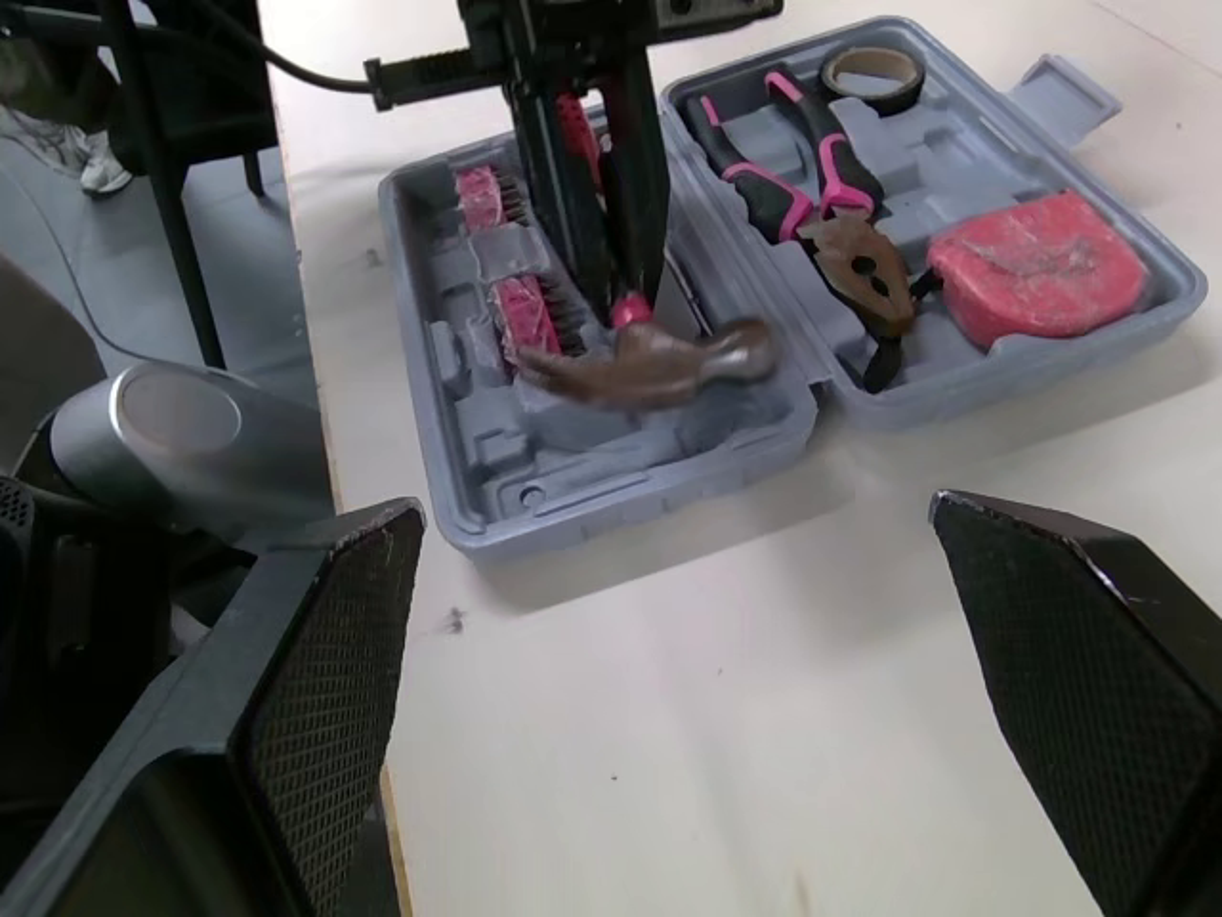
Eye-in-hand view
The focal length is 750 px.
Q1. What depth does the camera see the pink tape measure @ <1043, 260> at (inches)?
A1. 9.5

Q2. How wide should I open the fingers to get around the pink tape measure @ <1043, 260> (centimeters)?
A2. 5.9

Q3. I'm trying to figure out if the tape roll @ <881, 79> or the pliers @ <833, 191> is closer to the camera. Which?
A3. pliers

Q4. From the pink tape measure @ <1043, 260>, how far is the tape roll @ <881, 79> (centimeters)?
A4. 14.2

